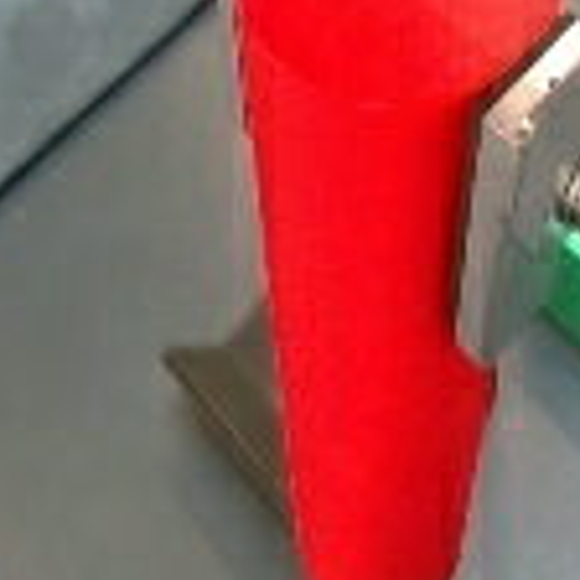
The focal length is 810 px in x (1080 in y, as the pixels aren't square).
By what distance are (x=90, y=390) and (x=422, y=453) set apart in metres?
0.300

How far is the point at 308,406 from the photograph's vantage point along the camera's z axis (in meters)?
0.164

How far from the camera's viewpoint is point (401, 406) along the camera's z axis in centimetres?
15.3

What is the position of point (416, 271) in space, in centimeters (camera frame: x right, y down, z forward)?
(2.1, -0.2, 12.9)

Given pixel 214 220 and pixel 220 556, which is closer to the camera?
pixel 220 556

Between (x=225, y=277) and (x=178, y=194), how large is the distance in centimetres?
5.7

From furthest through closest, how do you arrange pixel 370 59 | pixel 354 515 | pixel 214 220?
pixel 214 220
pixel 354 515
pixel 370 59

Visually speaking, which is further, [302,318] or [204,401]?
[204,401]

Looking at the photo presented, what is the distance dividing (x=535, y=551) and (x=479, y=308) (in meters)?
0.256

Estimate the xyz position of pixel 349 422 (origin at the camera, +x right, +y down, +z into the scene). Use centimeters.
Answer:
(1.2, 2.0, 15.8)

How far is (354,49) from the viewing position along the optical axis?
0.369ft

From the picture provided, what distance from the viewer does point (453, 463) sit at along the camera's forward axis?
175mm

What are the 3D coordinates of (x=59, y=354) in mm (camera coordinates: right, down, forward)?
(-125, 27, 447)

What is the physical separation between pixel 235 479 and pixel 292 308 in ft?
0.846

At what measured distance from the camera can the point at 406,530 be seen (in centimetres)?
18.4

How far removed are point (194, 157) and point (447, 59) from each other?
392mm

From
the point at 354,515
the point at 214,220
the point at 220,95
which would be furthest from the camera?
the point at 220,95

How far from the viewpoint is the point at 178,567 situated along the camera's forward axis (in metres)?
0.380

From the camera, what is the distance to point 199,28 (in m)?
0.543

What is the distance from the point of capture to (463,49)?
0.365 feet

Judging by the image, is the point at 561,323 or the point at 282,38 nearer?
the point at 282,38

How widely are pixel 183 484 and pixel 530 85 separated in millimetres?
320

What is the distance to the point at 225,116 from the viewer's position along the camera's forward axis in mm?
503
